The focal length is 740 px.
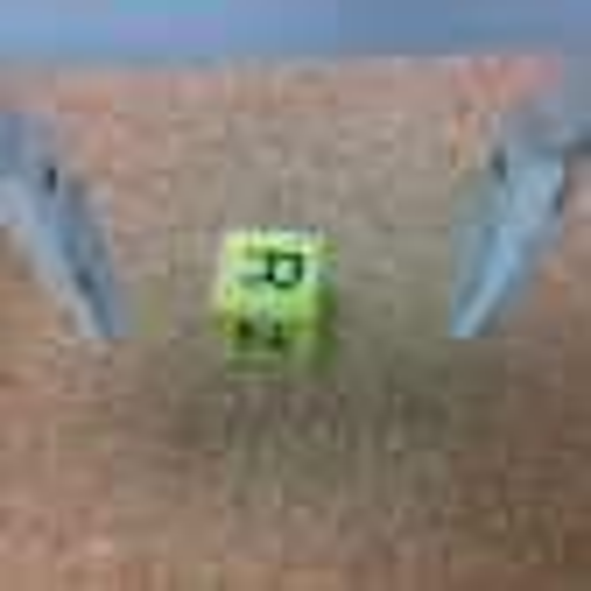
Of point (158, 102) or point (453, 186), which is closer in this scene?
point (453, 186)

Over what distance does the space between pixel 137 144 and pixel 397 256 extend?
0.128m

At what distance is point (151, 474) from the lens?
0.820 feet

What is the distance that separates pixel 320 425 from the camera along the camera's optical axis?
25.7 centimetres

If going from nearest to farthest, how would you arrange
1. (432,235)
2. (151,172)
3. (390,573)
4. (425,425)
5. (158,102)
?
1. (390,573)
2. (425,425)
3. (432,235)
4. (151,172)
5. (158,102)

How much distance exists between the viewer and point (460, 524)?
0.238m

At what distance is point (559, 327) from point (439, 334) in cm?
4.4

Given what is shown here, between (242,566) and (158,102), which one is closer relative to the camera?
(242,566)

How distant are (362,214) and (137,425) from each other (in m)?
0.123

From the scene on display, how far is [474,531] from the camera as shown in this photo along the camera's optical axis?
9.31 inches

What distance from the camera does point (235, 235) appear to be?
0.258 m

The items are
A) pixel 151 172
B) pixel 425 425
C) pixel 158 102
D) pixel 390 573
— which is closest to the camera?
pixel 390 573

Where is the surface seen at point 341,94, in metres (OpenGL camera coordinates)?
(0.018, 0.094, -0.343)

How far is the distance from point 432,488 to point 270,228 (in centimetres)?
12.2

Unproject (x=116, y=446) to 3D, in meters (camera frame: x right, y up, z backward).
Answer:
(-0.064, -0.052, -0.256)

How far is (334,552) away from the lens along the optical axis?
23.5 cm

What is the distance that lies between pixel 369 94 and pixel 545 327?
138 millimetres

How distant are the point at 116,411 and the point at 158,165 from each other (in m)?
0.116

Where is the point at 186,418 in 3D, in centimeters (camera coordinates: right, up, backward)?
(-4.1, -4.3, -26.0)

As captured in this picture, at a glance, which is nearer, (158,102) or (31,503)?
(31,503)

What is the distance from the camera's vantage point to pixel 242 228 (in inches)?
11.96

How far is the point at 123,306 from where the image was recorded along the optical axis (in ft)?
0.938

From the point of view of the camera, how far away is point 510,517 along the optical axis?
0.238 m
